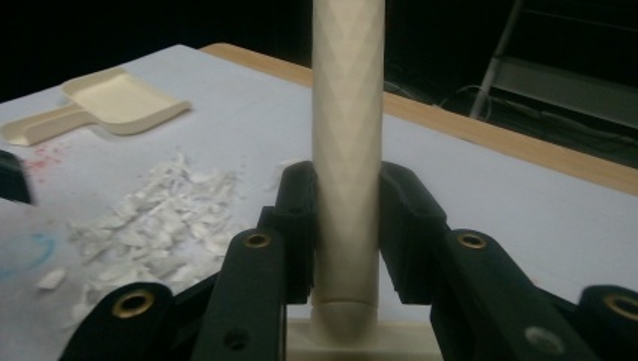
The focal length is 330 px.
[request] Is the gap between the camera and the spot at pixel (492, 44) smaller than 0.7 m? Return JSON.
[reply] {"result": false}
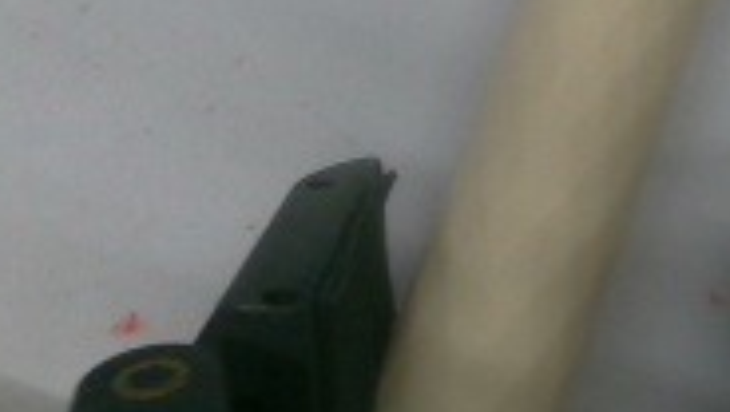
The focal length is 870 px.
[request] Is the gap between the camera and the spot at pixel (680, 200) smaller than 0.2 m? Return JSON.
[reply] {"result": true}
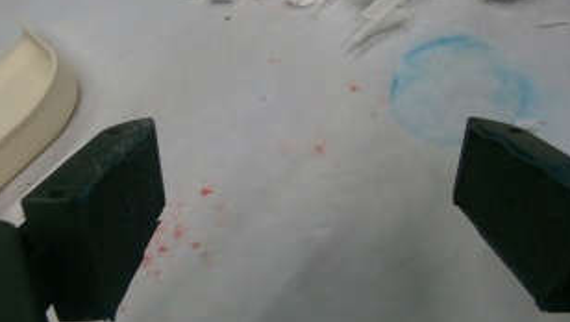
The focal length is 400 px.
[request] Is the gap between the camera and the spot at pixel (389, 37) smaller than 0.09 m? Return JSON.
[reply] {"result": false}
